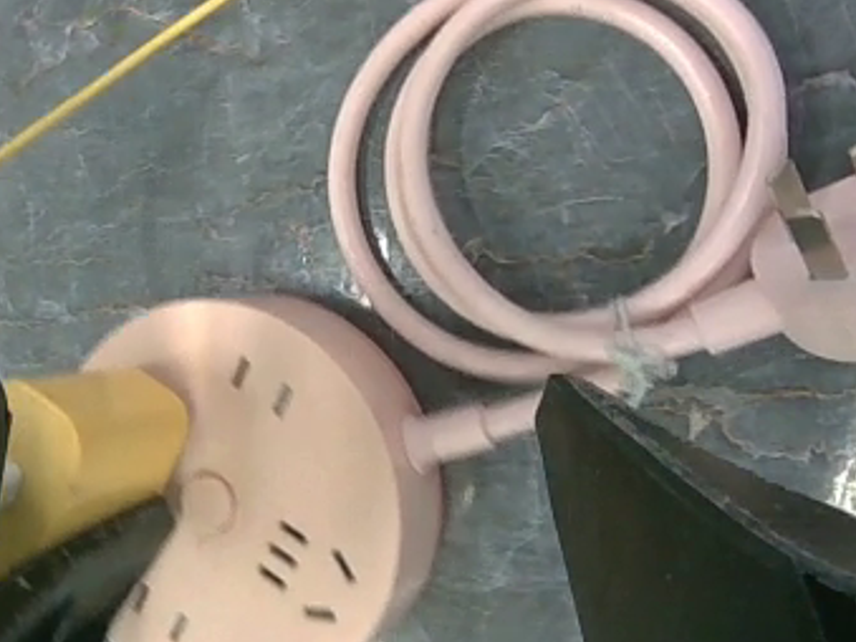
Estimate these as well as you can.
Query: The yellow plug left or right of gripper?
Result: Left
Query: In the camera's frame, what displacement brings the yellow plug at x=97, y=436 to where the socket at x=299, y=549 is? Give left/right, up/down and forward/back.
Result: Right 1.7 inches, then down 1.2 inches, then forward 0.8 inches
